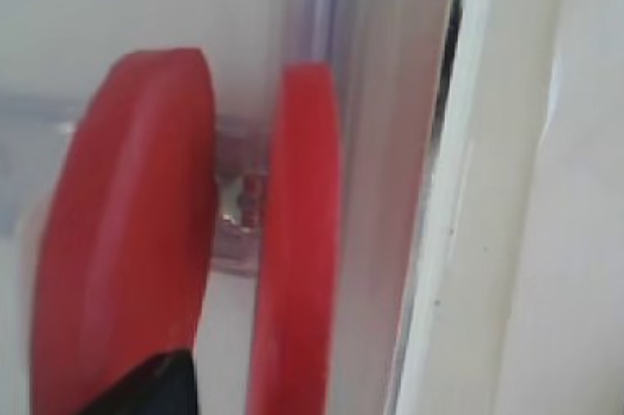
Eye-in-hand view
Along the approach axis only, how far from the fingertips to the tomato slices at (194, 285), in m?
0.047 meters.
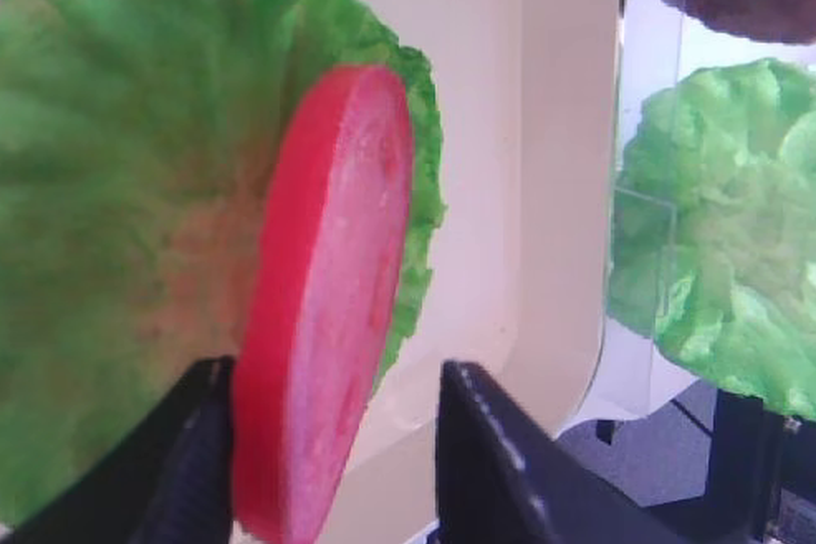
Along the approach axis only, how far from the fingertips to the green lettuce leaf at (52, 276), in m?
0.022 meters.
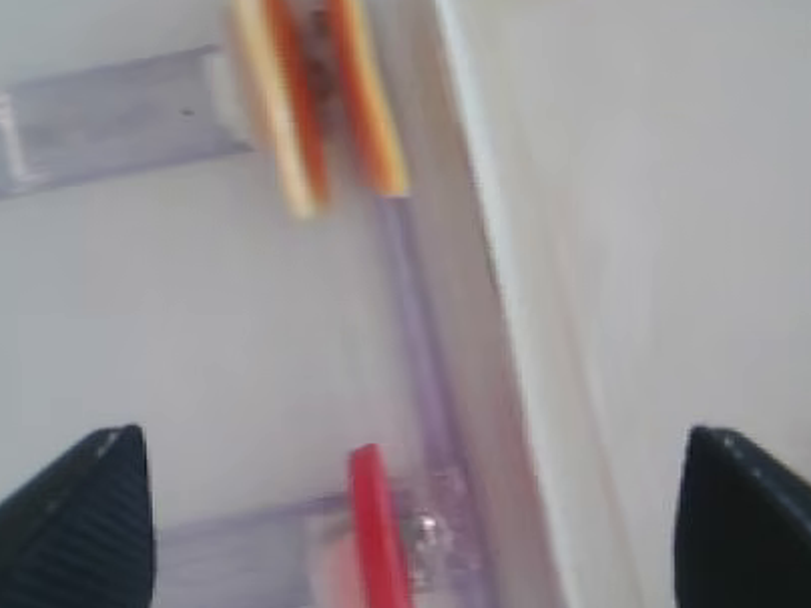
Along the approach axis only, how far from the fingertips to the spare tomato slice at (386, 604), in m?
0.089 meters.
